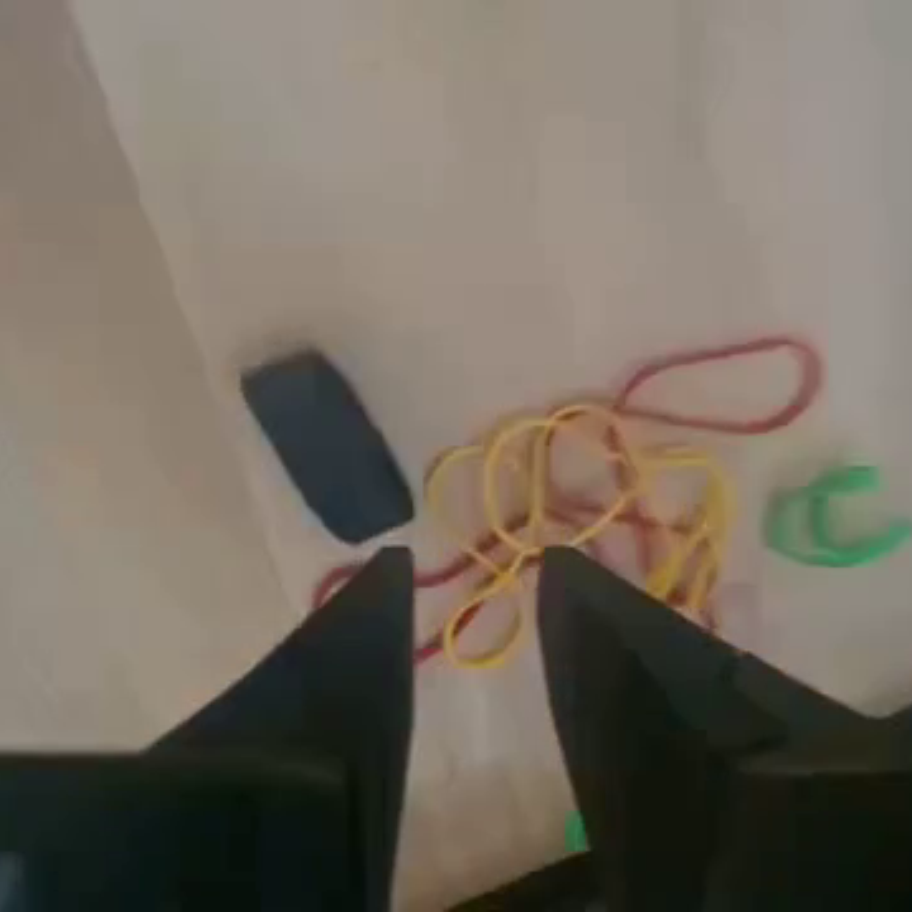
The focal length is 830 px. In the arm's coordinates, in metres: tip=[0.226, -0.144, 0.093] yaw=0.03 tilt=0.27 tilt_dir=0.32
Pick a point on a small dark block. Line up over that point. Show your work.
Small dark block: at (328, 444)
Going straight down, the gripper lands at: (317, 417)
Offset right in the picture ~ 0.002 m
Offset up in the picture ~ -0.007 m
Picture right, in the arm's axes = (cos(yaw), sin(yaw)) = (cos(0.03), sin(0.03)) = (1.000, 0.030)
Picture up, in the arm's axes = (-sin(yaw), cos(yaw)) = (-0.030, 1.000)
Move = offset right * picture right + offset up * picture up = 0.002 * (1.000, 0.030) + (-0.007) * (-0.030, 1.000) = (0.002, -0.007) m
Target = tip + move = (0.226, -0.144) + (0.002, -0.007) = (0.228, -0.151) m
Length of the move = sqrt(0.002**2 + (-0.007)**2) = 0.007 m
Lined up to begin with (within 0.02 m)? 0.007 < 0.02, so yes
